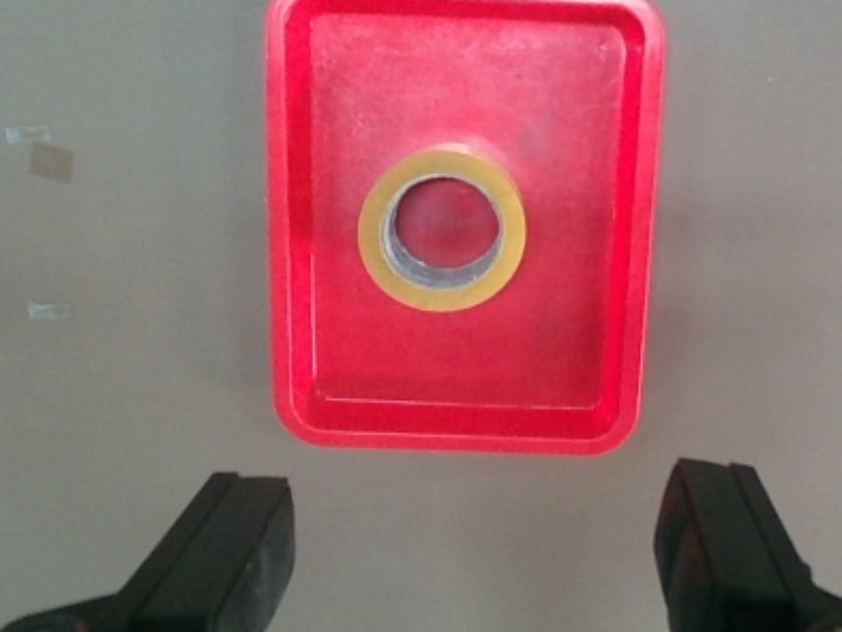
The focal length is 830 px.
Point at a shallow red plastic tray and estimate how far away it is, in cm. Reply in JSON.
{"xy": [532, 80], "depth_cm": 58.1}
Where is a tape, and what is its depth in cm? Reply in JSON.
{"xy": [431, 288], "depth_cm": 56.5}
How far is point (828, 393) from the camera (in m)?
0.63
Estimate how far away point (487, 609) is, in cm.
66.5
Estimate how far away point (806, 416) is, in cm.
63.3
